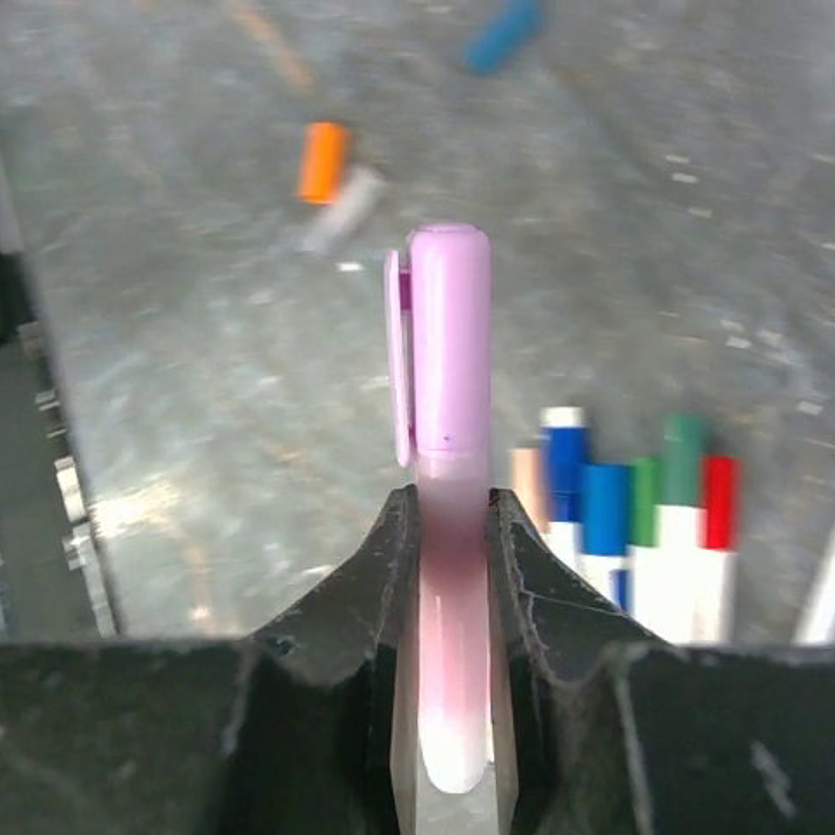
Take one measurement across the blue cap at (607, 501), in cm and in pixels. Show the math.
Physical span ~ 3.1 cm
Edge pixels: (607, 465), (607, 555)
Apparent span = 555 - 465 = 90 px
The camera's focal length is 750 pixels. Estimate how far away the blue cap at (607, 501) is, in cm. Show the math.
Distance = focal length * physical span / apparent span = 750 * 3.1 / 90 = 25.8 cm
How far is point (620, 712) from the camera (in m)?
0.037
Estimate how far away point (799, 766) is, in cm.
3.1
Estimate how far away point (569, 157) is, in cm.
27.6
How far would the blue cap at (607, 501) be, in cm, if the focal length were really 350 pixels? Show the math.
Distance = focal length * physical span / apparent span = 350 * 3.1 / 90 = 12.1 cm
